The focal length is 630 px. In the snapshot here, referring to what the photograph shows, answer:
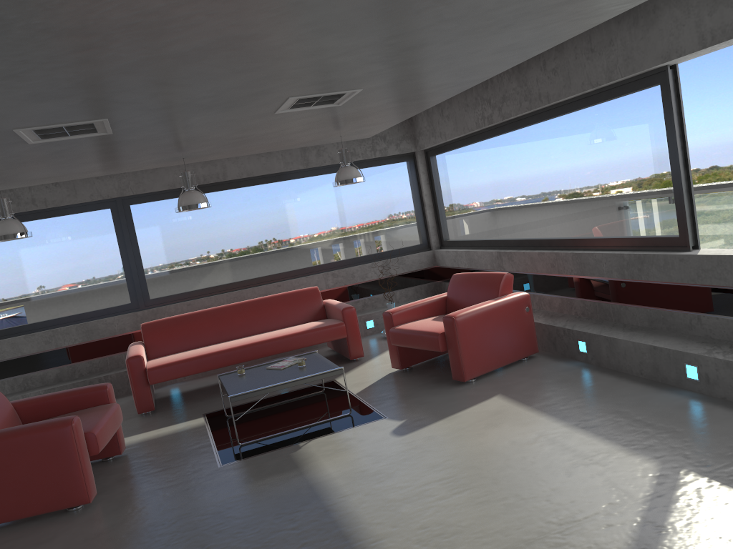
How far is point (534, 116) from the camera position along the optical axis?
6771 mm

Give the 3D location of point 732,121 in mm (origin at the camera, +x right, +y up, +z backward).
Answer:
(10628, 4457, -18427)

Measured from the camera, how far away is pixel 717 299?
4.85m

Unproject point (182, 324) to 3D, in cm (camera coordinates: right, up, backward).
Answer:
(-221, -60, -764)

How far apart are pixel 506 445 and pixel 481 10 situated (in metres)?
2.80

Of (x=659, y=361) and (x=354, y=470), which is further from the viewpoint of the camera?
(x=659, y=361)

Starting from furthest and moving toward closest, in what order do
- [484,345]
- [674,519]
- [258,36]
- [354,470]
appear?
[484,345], [354,470], [674,519], [258,36]

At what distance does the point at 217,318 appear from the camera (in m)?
7.76

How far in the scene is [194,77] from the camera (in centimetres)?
349

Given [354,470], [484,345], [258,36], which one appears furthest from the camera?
[484,345]

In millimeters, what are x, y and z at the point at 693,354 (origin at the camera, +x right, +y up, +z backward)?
(2408, -588, -4677)

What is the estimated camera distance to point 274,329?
791cm

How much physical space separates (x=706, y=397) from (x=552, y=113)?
3.22m

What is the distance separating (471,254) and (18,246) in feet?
18.9

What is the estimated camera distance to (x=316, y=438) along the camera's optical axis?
5169mm

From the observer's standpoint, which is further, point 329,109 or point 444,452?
point 329,109

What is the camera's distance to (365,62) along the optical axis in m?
3.86

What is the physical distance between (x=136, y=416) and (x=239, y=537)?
11.7ft

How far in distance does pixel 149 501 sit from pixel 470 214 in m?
5.64

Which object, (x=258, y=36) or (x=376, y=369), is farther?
(x=376, y=369)

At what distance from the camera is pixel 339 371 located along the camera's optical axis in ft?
18.2

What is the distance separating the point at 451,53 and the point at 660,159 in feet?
7.81

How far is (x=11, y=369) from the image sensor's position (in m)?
7.79
